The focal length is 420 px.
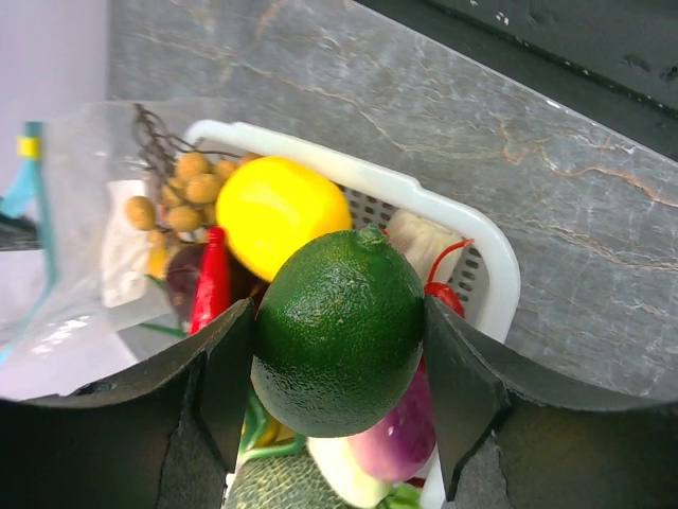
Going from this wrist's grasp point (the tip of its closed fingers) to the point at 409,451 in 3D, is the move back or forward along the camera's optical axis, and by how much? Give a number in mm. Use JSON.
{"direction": "forward", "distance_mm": 60}

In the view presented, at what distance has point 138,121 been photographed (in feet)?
1.115

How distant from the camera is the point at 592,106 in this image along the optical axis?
0.239 meters

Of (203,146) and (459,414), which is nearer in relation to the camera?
(459,414)

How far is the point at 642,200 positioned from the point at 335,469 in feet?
0.811

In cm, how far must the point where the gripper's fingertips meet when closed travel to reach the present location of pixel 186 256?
12.6

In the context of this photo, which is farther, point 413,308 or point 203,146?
point 203,146

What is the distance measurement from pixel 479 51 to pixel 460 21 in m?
0.024

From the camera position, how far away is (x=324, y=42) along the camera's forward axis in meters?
0.337

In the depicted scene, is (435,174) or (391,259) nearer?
(391,259)

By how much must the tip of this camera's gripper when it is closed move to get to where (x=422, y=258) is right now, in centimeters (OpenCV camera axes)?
(4.6, -1.7, 8.9)

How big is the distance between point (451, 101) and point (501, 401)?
25.8 cm

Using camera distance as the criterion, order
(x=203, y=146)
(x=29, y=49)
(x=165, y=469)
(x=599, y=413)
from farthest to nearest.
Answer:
1. (x=29, y=49)
2. (x=203, y=146)
3. (x=165, y=469)
4. (x=599, y=413)

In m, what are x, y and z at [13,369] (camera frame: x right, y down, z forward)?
(-0.581, 0.198, 0.719)

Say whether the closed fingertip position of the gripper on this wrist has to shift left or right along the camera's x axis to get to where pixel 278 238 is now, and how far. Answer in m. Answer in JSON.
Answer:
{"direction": "left", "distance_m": 0.033}

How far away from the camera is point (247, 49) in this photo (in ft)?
1.290

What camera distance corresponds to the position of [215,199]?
272mm

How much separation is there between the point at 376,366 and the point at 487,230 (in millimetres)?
89

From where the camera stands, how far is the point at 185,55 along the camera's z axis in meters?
0.454

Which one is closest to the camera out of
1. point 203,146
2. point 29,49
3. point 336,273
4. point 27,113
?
point 336,273

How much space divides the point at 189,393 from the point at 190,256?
0.559 ft

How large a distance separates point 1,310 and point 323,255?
33.28 inches

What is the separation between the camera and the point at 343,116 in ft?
1.133

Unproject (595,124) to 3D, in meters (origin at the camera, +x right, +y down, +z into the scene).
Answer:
(0.145, -0.076, 0.238)

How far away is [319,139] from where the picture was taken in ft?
1.206

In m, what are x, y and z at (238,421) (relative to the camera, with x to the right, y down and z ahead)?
(-0.029, 0.046, 0.114)

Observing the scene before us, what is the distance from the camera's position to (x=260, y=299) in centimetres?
23.7
